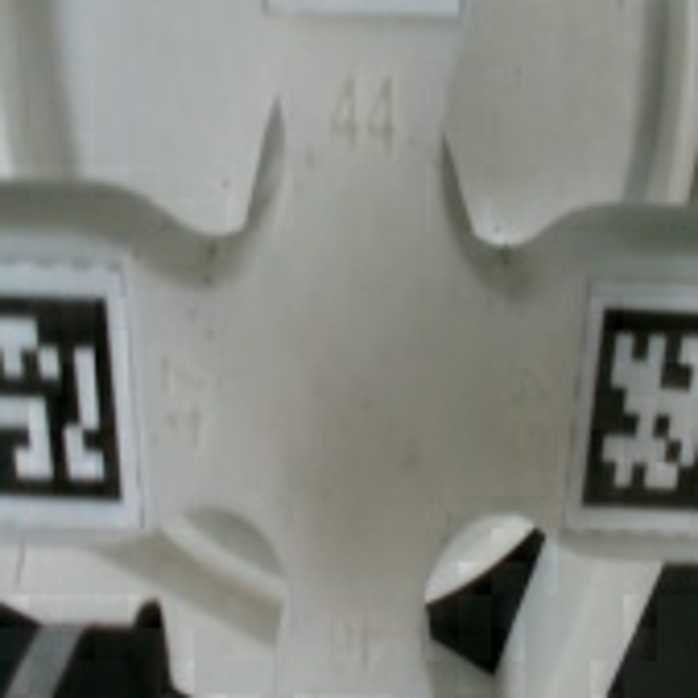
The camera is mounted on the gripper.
What's the depth of the point at column 113, row 567 in this frame?
(a) 441 millimetres
(b) 98 millimetres
(c) 207 millimetres
c
Is the point at column 477, row 667 more distant from the camera than 400 millimetres?
(a) No
(b) Yes
a
Which has the larger distance to the camera, the point at column 625, row 415 or the point at column 179, row 39?
(a) the point at column 179, row 39
(b) the point at column 625, row 415
a
What distance separates the point at column 543, row 572 from the camera?
(a) 238 millimetres
(b) 449 millimetres
a
Say how far the point at column 179, row 39 is from the point at column 543, row 572.
(a) 327 millimetres
(b) 79 millimetres
(c) 161 millimetres
c
How far is the point at column 625, row 415 to the point at column 340, row 526?
(a) 17 millimetres
(b) 27 millimetres
(c) 73 millimetres
(d) 45 millimetres
d
Where along the depth axis is the point at column 340, row 526, counting from the camera?
(a) 176 millimetres
(b) 102 millimetres
b
